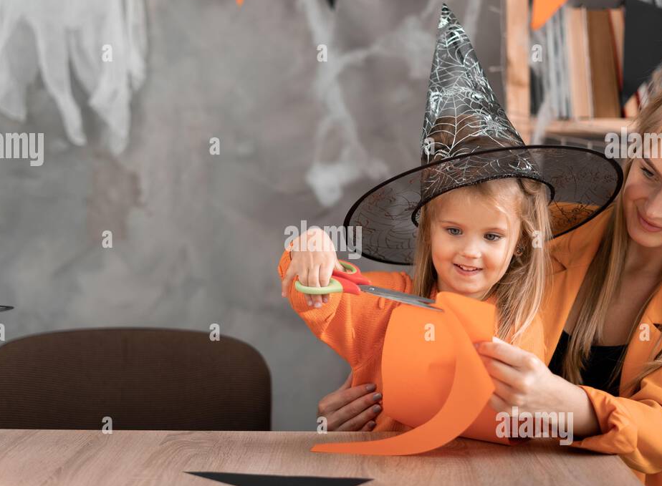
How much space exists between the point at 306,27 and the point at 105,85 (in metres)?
0.61

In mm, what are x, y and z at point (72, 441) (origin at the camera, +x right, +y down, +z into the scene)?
(-357, 274, 1129)

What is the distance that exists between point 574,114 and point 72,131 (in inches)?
55.7

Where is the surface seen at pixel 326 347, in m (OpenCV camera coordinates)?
(-0.01, 0.32, 2.50)

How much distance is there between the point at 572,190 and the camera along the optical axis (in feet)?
4.58

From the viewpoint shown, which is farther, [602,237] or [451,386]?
[602,237]

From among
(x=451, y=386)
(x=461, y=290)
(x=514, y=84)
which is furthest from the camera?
(x=514, y=84)

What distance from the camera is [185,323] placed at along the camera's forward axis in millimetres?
2467

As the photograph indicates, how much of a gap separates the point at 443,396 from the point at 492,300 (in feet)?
0.90

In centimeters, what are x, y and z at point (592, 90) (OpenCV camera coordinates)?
(69, -40, 221)

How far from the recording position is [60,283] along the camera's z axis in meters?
2.46

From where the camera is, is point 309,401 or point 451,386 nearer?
point 451,386

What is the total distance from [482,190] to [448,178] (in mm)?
69

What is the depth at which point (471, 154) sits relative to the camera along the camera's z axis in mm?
1087

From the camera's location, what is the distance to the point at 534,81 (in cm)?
233

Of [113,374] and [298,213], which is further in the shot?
[298,213]

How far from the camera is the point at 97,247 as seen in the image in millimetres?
2454

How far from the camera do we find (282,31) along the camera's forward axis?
2412 millimetres

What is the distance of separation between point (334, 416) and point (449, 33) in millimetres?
646

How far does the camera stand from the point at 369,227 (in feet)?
4.51

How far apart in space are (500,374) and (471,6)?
158cm

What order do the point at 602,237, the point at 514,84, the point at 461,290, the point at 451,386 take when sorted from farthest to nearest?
1. the point at 514,84
2. the point at 602,237
3. the point at 461,290
4. the point at 451,386

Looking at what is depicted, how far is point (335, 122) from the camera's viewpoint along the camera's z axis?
2.43 m
